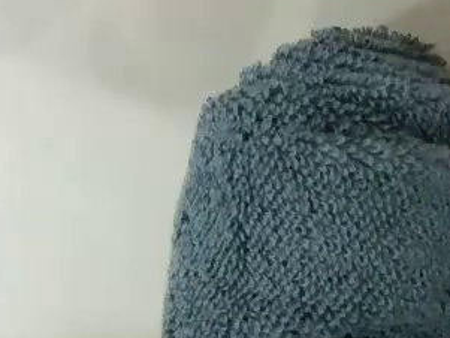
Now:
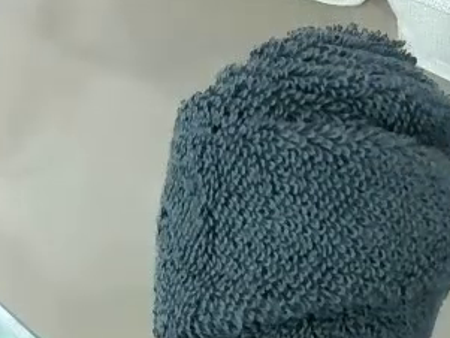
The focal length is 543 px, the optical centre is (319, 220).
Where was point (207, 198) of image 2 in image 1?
moved
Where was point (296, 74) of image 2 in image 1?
moved
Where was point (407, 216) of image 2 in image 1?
moved
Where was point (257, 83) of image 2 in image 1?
moved
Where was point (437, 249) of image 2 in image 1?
on the gripper
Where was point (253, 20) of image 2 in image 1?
out of view
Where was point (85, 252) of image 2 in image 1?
out of view
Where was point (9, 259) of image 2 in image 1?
out of view
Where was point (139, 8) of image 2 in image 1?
out of view
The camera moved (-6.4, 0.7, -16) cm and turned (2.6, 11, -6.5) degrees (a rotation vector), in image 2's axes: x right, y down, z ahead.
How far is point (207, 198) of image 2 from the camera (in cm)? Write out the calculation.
In image 1: it moved, so can't triangulate
Depth by eye ≈ 9.2 cm
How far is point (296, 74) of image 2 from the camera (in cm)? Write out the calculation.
In image 1: it moved, so can't triangulate
Depth by eye ≈ 9.4 cm
